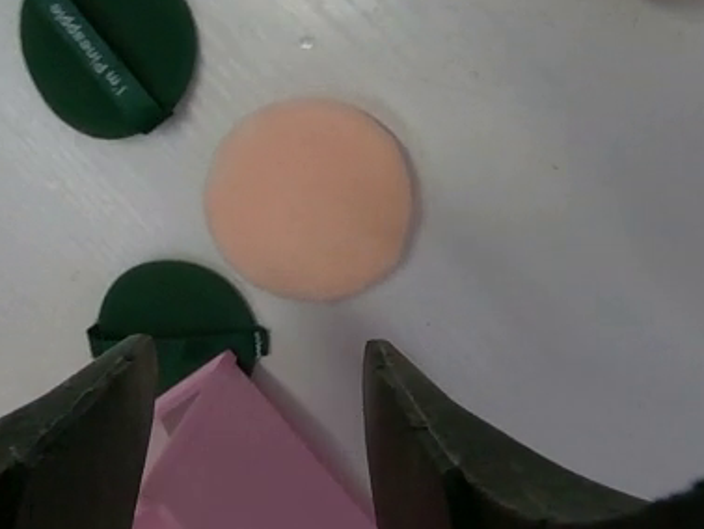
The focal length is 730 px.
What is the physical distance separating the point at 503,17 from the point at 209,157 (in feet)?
0.295

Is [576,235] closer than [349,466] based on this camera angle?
Yes

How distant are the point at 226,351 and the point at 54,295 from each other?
0.062 metres

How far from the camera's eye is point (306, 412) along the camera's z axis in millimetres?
237

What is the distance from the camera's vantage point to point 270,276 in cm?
22.3

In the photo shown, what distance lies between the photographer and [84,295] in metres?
0.233

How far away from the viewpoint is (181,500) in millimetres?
170

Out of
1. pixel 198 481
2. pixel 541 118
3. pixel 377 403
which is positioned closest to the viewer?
pixel 377 403

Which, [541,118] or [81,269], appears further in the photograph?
[81,269]

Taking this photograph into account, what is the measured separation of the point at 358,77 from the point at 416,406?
120 millimetres

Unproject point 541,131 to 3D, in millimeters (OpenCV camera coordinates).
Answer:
(50, -36, 201)

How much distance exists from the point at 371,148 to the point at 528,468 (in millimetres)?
134

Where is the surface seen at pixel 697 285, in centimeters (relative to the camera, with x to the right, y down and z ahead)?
(9.5, 0.6, 20.9)

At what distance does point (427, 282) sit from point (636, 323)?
0.195ft

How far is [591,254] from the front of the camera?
0.210m

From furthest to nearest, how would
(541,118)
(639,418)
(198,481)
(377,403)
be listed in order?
(639,418)
(541,118)
(198,481)
(377,403)

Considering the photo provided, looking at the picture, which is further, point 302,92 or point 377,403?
point 302,92

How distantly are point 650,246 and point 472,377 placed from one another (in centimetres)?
6.3

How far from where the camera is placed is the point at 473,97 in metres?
0.200

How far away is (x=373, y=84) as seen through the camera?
0.201 meters

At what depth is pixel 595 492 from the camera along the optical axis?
7.4cm

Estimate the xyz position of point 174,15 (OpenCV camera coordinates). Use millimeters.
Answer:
(-49, -69, 197)

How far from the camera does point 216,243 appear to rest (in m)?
0.221
